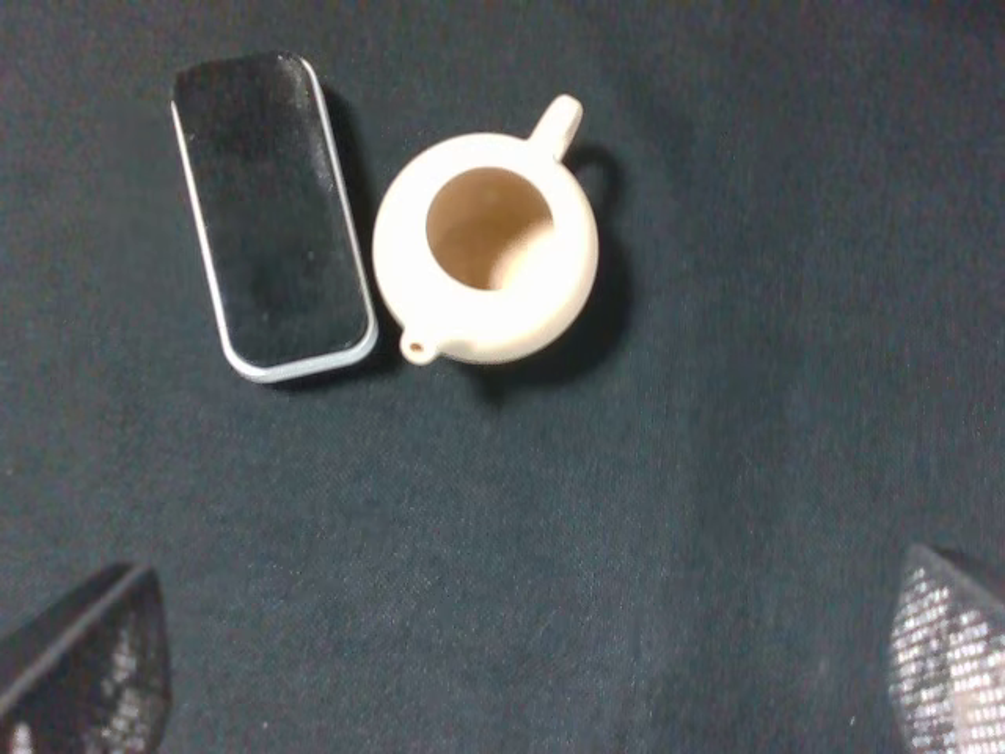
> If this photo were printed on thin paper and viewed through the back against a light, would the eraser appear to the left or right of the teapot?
Right.
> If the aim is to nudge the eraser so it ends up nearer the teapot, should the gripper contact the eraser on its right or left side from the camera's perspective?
Left.
